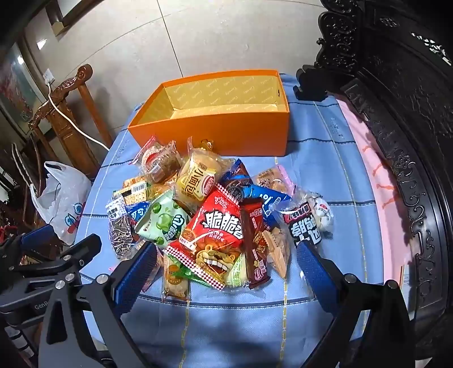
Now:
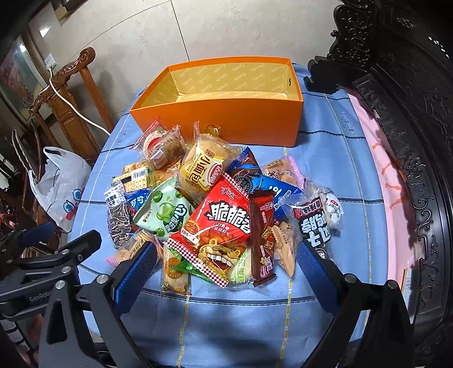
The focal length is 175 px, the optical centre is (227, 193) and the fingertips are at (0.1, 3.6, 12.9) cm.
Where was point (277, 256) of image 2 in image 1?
[270, 259]
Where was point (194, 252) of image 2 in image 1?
[191, 258]
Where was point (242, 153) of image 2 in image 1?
[233, 164]
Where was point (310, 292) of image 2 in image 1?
[307, 293]
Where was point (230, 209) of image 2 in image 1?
[224, 217]
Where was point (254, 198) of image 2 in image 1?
[244, 206]
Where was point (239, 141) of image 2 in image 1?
[231, 153]
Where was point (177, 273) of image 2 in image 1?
[177, 279]
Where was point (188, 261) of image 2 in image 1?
[187, 267]
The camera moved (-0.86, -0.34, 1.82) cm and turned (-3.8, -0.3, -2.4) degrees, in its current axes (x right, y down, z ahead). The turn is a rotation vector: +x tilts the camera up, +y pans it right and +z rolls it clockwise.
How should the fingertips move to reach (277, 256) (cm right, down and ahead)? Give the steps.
Same point in image 1: (270, 259)
Lens distortion: too large to triangulate
Estimated depth ≈ 20.3 cm
Right of the camera ≈ 6.4 cm
Down from the camera ≈ 7.9 cm
Offset = (right, down, depth) - fingertips = (6.4, 7.9, 20.3) - (0.1, 3.6, 12.9) = (6.3, 4.3, 7.4) cm
If I closed now, would that point be between the fingertips? no
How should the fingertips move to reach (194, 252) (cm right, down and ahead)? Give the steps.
Same point in image 1: (191, 258)
Lens distortion: small
Without the rotation = (191, 258) rotated by (3.8, 0.3, 2.4) degrees = (190, 244)
Disparity in y = 244 - 252 = -8 px, too small to triangulate
Estimated depth ≈ 20.9 cm
Right of the camera ≈ -4.1 cm
Down from the camera ≈ 7.5 cm
Offset = (right, down, depth) - fingertips = (-4.1, 7.5, 20.9) - (0.1, 3.6, 12.9) = (-4.2, 3.9, 8.0) cm
If I closed now, would that point be between the fingertips? no
